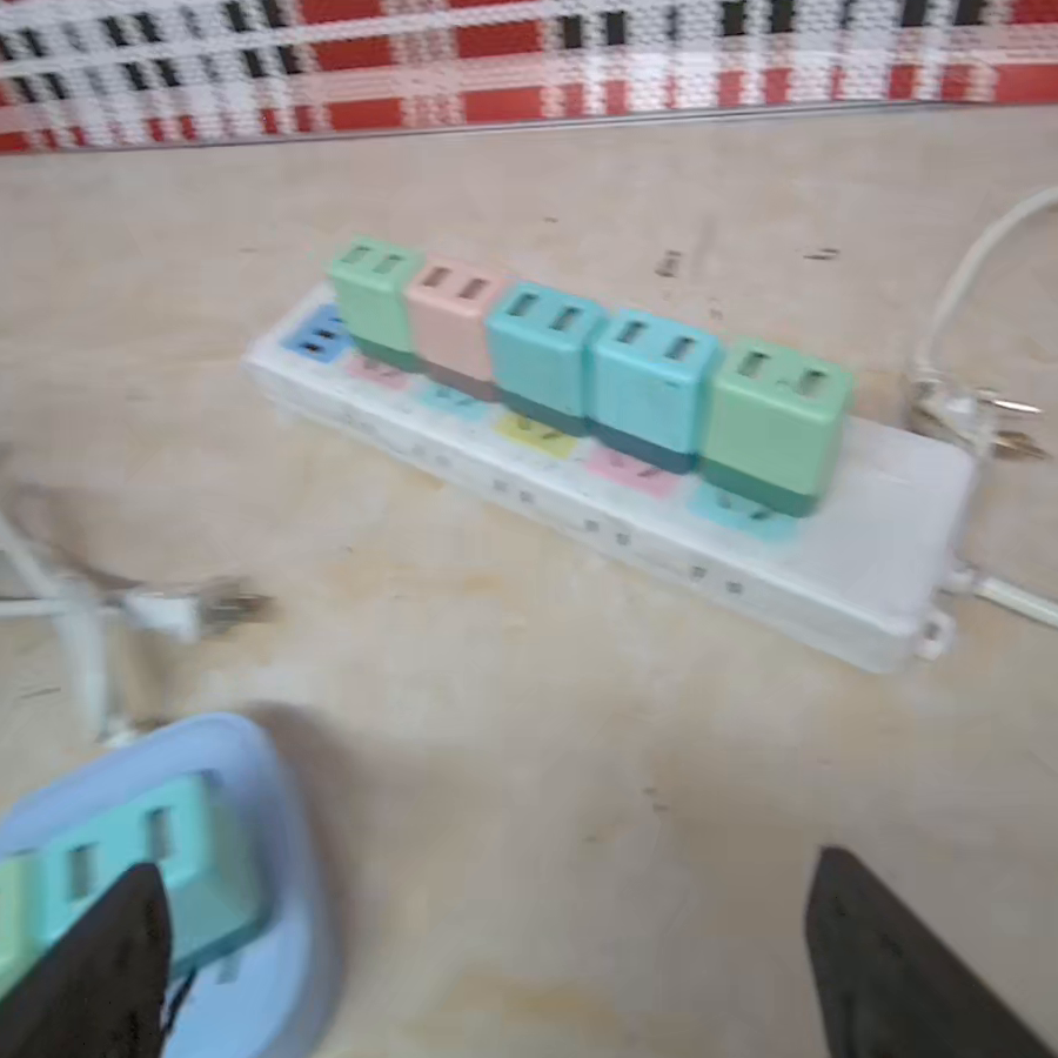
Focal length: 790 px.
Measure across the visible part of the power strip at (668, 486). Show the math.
True size: about 30.0 cm
Endpoints: (246, 362), (949, 569)
Size in pixels = sqrt((949 - 246)^2 + (569 - 362)^2) = 733 px
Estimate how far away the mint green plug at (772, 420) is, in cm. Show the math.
True size: about 4.9 cm
Endpoints: (747, 497), (796, 350)
Size in pixels = sqrt((796 - 747)^2 + (497 - 350)^2) = 155 px
Depth = focal length * true size / size in pixels = 790 * 4.9 / 155 = 25.0 cm
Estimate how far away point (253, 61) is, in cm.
63.2
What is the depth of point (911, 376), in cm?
34.1
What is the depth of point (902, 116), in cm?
48.0
